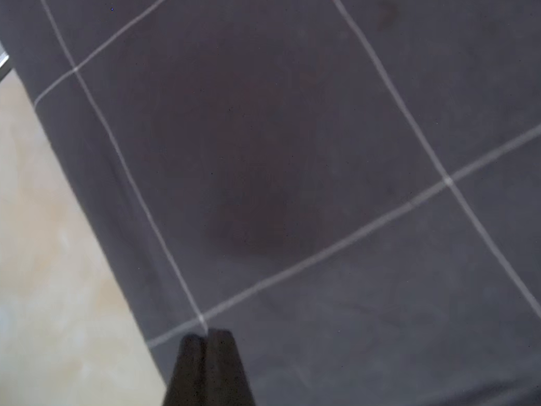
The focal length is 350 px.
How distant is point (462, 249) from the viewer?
0.368 feet

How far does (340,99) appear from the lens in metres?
0.110

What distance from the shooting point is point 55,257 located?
0.141 metres

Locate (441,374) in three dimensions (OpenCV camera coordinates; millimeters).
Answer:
(46, 44, 115)

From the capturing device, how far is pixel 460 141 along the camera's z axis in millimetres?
109

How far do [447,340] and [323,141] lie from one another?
0.062 meters

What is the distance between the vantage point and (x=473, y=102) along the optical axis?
107 mm

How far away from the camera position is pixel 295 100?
0.112 m

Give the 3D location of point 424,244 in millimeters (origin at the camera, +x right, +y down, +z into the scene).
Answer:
(42, 10, 113)

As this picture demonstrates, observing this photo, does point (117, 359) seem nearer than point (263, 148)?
No

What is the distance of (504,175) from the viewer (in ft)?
0.357

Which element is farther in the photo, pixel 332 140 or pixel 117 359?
pixel 117 359

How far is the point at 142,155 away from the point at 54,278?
2.85 inches

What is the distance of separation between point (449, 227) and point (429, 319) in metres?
0.025

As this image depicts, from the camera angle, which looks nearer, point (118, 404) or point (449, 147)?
point (449, 147)

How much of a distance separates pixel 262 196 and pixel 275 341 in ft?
0.143

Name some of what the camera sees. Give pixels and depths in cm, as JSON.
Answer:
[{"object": "flat grey checked cloth", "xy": [348, 98], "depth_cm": 11.0}]

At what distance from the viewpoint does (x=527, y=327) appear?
112 mm
